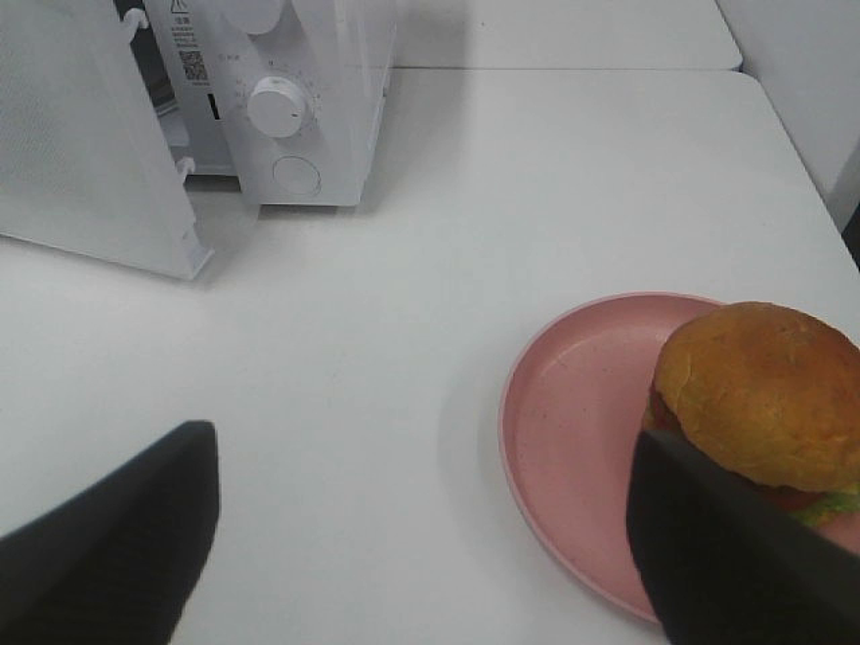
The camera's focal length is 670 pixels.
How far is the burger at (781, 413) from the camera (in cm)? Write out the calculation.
True size ≈ 7.5 cm
Edge pixels: (744, 475), (834, 328)
Size in the image = √((834 − 744)² + (475 − 328)²) = 172 px
Distance = focal length × true size ÷ size in the image = 670 × 7.5 ÷ 172 = 29.2 cm
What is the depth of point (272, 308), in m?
0.470
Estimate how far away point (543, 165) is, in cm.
57.2
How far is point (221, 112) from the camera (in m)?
0.467
